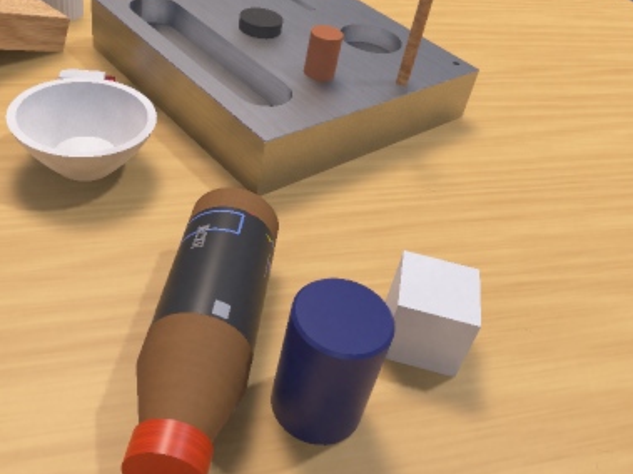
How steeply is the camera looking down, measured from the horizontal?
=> 41 degrees
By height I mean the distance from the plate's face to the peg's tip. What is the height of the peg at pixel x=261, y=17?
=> 1 cm
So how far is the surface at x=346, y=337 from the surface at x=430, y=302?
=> 7 cm
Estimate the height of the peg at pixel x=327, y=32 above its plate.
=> 3 cm
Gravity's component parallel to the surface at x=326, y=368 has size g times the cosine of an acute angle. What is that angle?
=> 0 degrees
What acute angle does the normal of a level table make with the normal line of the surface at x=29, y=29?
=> 90 degrees
